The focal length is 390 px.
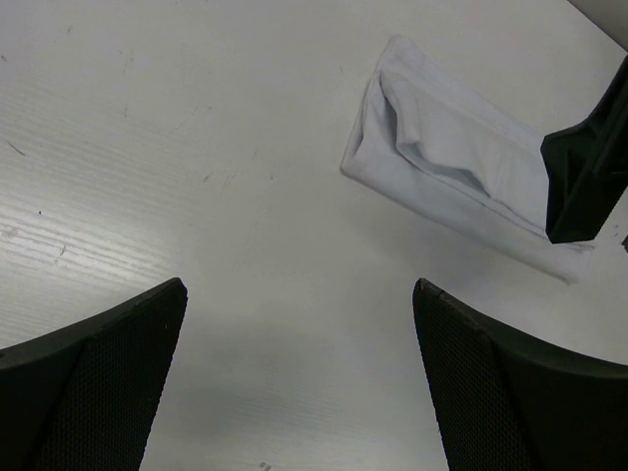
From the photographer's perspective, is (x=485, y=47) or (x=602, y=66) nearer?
(x=485, y=47)

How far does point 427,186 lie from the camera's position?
0.376 meters

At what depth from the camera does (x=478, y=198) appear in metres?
0.402

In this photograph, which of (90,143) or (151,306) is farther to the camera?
(90,143)

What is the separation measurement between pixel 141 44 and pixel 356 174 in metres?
0.191

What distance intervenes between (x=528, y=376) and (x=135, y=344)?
94 millimetres

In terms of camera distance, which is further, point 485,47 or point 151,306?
point 485,47

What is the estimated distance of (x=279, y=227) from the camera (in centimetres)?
30.4

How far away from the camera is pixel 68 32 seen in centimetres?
25.8

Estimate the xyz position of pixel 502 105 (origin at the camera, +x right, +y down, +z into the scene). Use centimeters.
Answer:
(21.4, -14.8, 44.4)

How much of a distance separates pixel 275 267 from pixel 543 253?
0.320 metres

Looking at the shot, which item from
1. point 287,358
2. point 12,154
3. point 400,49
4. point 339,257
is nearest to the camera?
point 12,154

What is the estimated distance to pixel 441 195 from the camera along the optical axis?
38.3 cm

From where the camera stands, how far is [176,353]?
25.9 cm

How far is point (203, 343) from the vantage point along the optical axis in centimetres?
26.7

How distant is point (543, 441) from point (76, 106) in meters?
0.296

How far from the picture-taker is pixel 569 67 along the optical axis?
1.694ft

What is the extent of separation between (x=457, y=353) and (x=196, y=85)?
26.8 cm

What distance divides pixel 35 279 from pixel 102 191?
0.066 metres

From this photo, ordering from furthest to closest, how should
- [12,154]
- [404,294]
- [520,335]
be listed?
[404,294] → [12,154] → [520,335]

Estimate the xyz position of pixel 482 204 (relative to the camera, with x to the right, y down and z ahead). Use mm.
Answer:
(174, -32, 404)

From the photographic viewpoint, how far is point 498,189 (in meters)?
0.416

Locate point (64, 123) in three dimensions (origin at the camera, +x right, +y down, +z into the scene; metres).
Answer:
(-0.160, -0.072, 0.249)
